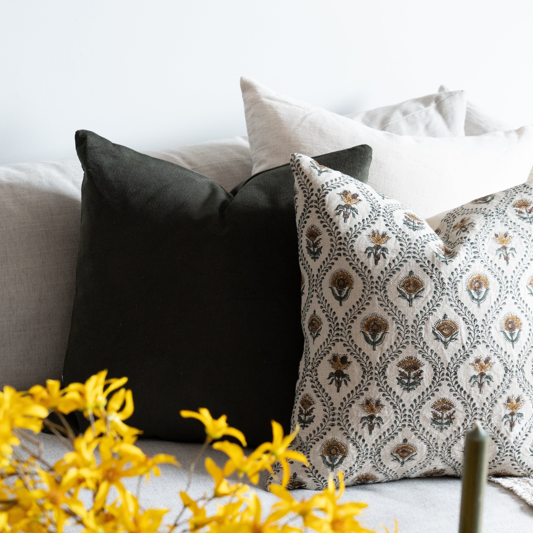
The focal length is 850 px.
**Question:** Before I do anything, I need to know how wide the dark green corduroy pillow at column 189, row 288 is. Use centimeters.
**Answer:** roughly 50.0 cm

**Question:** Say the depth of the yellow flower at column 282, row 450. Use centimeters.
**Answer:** roughly 77.0 cm

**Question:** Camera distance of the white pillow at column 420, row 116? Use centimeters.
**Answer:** roughly 176.0 cm

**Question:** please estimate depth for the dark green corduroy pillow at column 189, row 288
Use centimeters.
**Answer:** roughly 129.9 cm

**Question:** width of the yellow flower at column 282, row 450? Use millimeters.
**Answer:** roughly 58 mm

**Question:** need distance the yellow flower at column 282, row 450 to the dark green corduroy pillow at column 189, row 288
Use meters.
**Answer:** roughly 0.561 m

